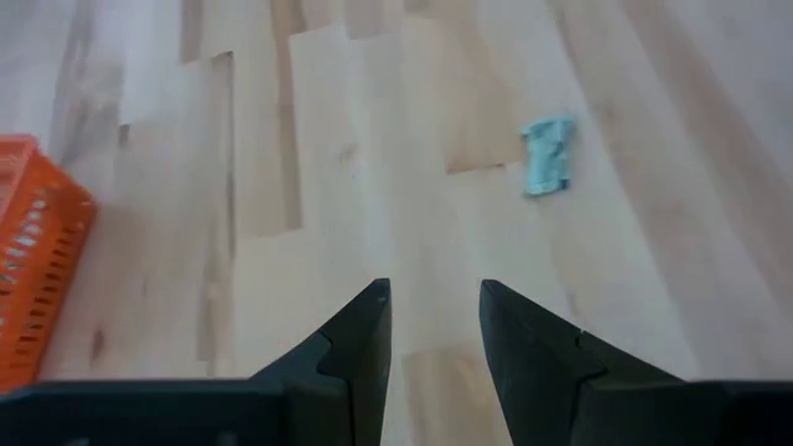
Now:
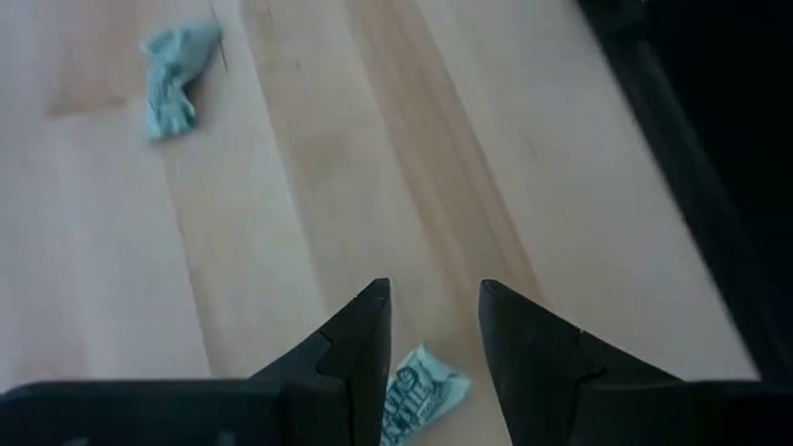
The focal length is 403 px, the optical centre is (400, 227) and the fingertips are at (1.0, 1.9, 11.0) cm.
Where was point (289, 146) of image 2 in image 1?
[640, 207]
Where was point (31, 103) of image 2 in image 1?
[434, 161]
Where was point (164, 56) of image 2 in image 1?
[549, 137]
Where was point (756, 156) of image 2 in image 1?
out of view
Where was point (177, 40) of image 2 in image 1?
[559, 126]
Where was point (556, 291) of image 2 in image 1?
out of view
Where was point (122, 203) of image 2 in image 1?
[508, 239]
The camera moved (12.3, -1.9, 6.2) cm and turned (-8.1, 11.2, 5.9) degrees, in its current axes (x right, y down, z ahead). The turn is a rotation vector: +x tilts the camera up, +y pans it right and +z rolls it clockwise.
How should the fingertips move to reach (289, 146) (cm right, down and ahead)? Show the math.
Same point in image 1: (640, 207)
Lens distortion: small
Without the rotation = (640, 207) rotated by (8.1, -11.2, -5.9) degrees = (541, 134)
Disparity in x = 541 - 289 = 252 px
Pixels from centre = 541 - 400 = 141 px
Depth = (focal length × move right - pixels from centre × move ahead) / disparity = (403 × 12.3 - 141 × 6.2) / 252 = (4956.9 - 874.2) / 252 = 4082.7 / 252 = 16.2 cm
Right of the camera = (x - centre x) × depth / focal length = (289 - 400) × 16.2 / 403 = -4.5 cm
Down from the camera = (y - centre y) × depth / focal length = (146 - 227) × 16.2 / 403 = -3.3 cm
From the fingertips = (right, down, depth) - fingertips = (-4.5, -3.3, 16.2) - (1.0, 1.9, 11.0) = (-5.5, -5.2, 5.2) cm
Would closing now pinch that exact spot? no
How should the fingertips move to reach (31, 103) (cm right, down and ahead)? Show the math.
Same point in image 1: (434, 161)
Lens distortion: small
Without the rotation = (434, 161) rotated by (8.1, -11.2, -5.9) degrees = (344, 101)
Disparity in x = 344 - 31 = 313 px
Pixels from centre = 344 - 400 = -56 px
Depth = (focal length × move right - pixels from centre × move ahead) / disparity = (403 × 12.3 - (-56) × 6.2) / 313 = (4956.9 - (-347.2)) / 313 = 5304.1 / 313 = 16.9 cm
Right of the camera ≈ -15.7 cm
Down from the camera ≈ -5.3 cm
From the fingertips = (right, down, depth) - fingertips = (-15.7, -5.3, 16.9) - (1.0, 1.9, 11.0) = (-16.7, -7.2, 5.9) cm
Would closing now pinch that exact spot? no
